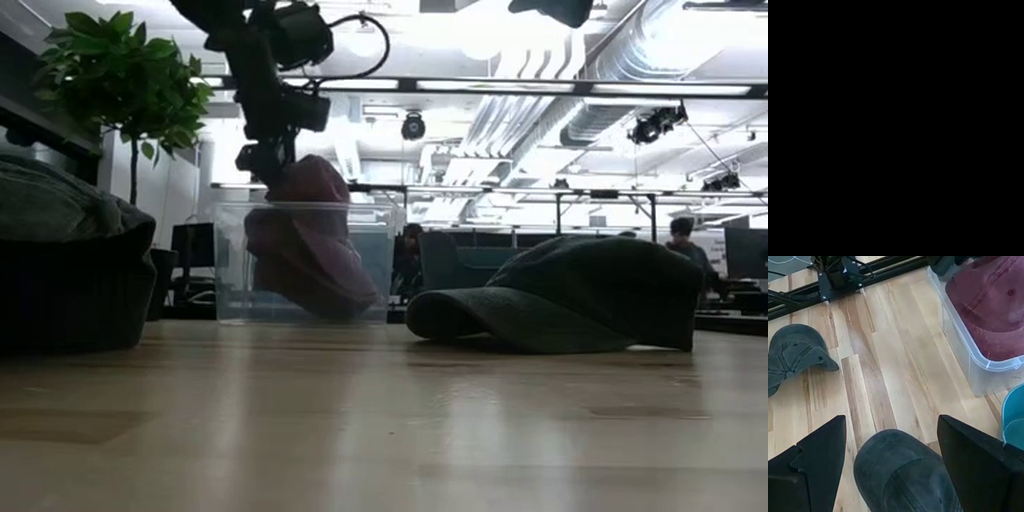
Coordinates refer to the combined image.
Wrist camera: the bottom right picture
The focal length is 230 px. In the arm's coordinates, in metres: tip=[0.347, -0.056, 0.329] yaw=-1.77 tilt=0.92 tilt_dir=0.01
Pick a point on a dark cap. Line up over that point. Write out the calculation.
Dark cap: at (907, 466)
Spot straight below the gripper: (928, 486)
Error right in the picture ≈ -0.030 m
Error up in the picture ≈ 0.034 m
Picture right, in the arm's axes = (cos(yaw), sin(yaw)) = (cos(-1.77), sin(-1.77)) = (-0.198, -0.980)
Picture up, in the arm's axes = (-sin(yaw), cos(yaw)) = (0.980, -0.198)
Move = error right × picture right + error up × picture up = -0.030 × (-0.198, -0.980) + 0.034 × (0.980, -0.198) = (0.039, 0.023) m
Goal = tip + move = (0.347, -0.056) + (0.039, 0.023) = (0.386, -0.033) m
Distance to move = √(0.039² + 0.023²) = 0.045 m
Lined up before moving (within 0.02 m)? 0.045 ≥ 0.02, so no
